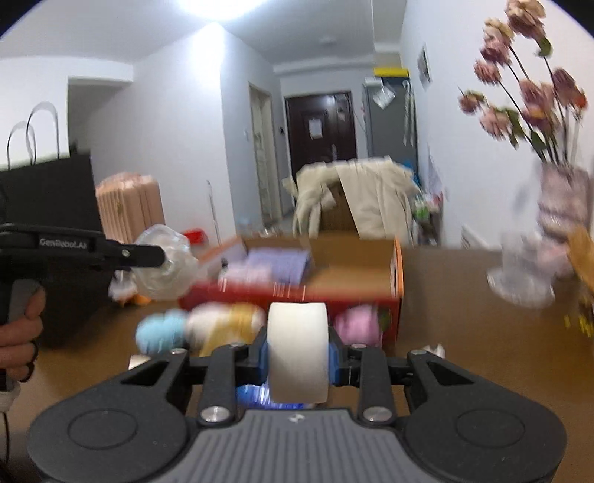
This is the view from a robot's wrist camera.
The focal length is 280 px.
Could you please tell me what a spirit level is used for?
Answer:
A spirit level is used to check whether a surface is perfectly horizontal or vertical.
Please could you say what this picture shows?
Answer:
It shows a gripper's view of a cluttered brown table in a home, with an open box, colourful soft items and a vase of flowers.
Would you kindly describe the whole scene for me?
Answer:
A black gripper reaches over a brown table in a white-walled room, with a white object held in front of its jaws. On the table are an open box, some soft colourful items, clear plastic containers and a vase of pink flowers. Behind the table are a chair draped with a cream garment and a dark door, while a hand holds another device at the left.
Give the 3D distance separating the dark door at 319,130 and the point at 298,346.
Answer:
4.88 m.
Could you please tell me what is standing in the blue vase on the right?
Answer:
The vase is actually pinkish rather than blue, and it holds tall stems of pink flowers.
